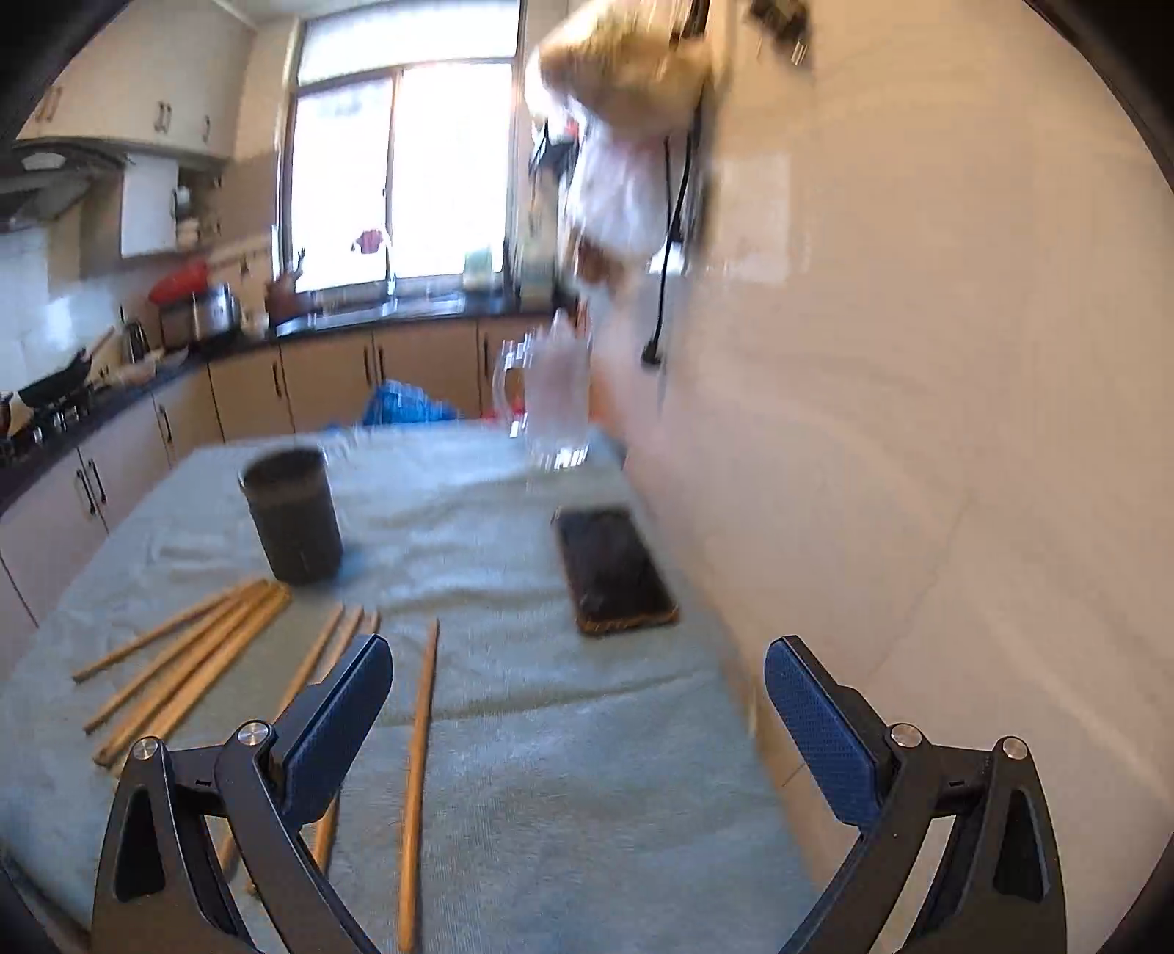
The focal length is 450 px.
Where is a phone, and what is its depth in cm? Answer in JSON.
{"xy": [617, 588], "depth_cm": 35.5}
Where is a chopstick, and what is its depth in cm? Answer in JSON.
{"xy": [409, 859], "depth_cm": 16.6}
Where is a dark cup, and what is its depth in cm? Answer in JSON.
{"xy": [287, 488], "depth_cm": 29.6}
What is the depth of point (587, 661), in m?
0.298
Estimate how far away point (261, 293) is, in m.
1.543
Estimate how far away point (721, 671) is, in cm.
28.9
